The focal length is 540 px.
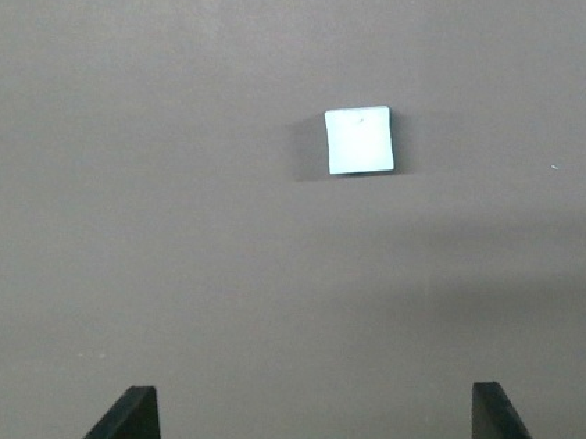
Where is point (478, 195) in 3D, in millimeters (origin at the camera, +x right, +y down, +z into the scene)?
(198, -26, 558)

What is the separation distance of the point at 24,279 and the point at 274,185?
30.6 cm

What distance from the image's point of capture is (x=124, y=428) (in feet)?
0.440

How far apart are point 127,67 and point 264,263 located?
249mm

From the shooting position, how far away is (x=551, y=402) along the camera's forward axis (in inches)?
23.68

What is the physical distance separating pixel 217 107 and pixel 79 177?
6.66 inches

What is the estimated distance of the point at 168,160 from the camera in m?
0.588

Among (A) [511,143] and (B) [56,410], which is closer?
(A) [511,143]

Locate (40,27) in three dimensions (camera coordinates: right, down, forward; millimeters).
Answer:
(-254, -196, 572)

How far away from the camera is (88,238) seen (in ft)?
2.031

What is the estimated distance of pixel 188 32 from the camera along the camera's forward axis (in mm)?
556

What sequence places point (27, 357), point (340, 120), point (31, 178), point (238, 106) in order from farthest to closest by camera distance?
1. point (27, 357)
2. point (31, 178)
3. point (238, 106)
4. point (340, 120)

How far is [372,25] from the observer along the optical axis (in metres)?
0.533

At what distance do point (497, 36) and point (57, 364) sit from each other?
0.611 meters

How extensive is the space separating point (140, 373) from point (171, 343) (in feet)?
0.177

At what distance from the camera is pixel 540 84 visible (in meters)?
0.525

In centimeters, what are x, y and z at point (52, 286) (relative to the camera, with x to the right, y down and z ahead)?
(-27.0, 7.6, 63.8)

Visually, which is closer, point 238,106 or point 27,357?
point 238,106

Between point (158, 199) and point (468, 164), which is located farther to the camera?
point (158, 199)

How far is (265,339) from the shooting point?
62.3 centimetres

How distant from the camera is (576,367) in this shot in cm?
58.8

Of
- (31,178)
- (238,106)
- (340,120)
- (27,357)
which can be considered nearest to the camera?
(340,120)

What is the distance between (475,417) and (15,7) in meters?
0.601
